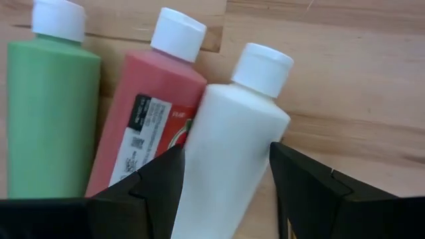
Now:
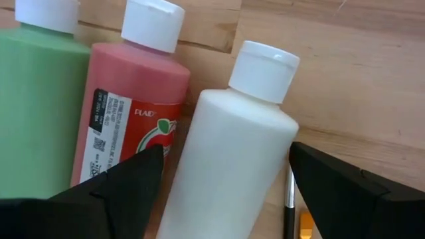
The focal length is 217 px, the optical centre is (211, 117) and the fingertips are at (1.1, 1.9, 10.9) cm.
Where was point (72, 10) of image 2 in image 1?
[81, 23]
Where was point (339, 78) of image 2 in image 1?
[314, 67]
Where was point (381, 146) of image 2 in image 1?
[356, 125]
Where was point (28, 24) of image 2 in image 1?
[43, 34]
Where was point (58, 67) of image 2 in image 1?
[76, 72]
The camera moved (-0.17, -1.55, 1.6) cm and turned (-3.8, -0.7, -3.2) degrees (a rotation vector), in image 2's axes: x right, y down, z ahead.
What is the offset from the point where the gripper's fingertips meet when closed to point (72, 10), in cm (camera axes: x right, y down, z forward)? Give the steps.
Match in image 1: (81, 23)
Lens distortion: small, but the parallax is too slight for a reliable depth
Depth: about 11.7 cm
Right of the camera = (x - centre x) * depth / focal length = (72 - 211) * 11.7 / 217 = -7.5 cm
Down from the camera = (y - centre y) * depth / focal length = (10 - 117) * 11.7 / 217 = -5.8 cm
Offset = (right, down, depth) - fingertips = (-7.5, -5.8, 11.7) - (1.1, 1.9, 10.9) = (-8.6, -7.7, 0.8) cm
Would the fingertips close on that exact spot? no
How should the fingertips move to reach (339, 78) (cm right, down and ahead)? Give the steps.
Match in image 1: (314, 67)
Lens distortion: small
Corrected for the turn = (314, 67) rotated by (3.8, 0.7, 3.2) degrees = (322, 57)
Parallax in y = 57 - 78 = -21 px
Pixels from centre = 57 - 117 = -60 px
Depth = (focal length * move down - pixels from centre * move ahead) / parallax = (217 * (-1.55) - (-60) * 1.6) / (-21) = (-336.35 - (-96)) / (-21) = -240.35 / (-21) = 11.4 cm
Right of the camera = (x - centre x) * depth / focal length = (339 - 211) * 11.4 / 217 = 6.7 cm
Down from the camera = (y - centre y) * depth / focal length = (78 - 117) * 11.4 / 217 = -2.0 cm
Offset = (right, down, depth) - fingertips = (6.7, -2.0, 11.4) - (1.1, 1.9, 10.9) = (5.6, -3.9, 0.5) cm
Would the fingertips close on that exact spot? no
